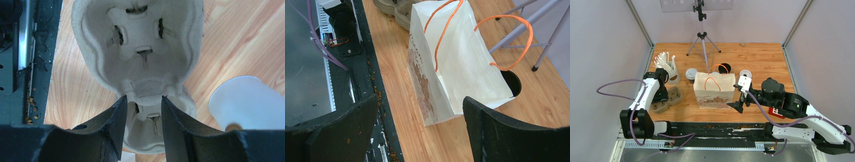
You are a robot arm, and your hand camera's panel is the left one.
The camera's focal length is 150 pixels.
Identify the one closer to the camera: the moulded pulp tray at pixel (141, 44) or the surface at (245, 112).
The moulded pulp tray at pixel (141, 44) is closest.
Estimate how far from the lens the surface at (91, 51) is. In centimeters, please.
Estimated at 12.6 cm.
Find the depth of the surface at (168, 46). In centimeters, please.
Somewhere near 15.9 cm.
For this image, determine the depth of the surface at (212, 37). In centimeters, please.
The depth is 21.3 cm.
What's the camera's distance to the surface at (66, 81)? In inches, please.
Maybe 9.1 in.
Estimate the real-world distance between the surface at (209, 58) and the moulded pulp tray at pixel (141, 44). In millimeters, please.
roughly 125 mm
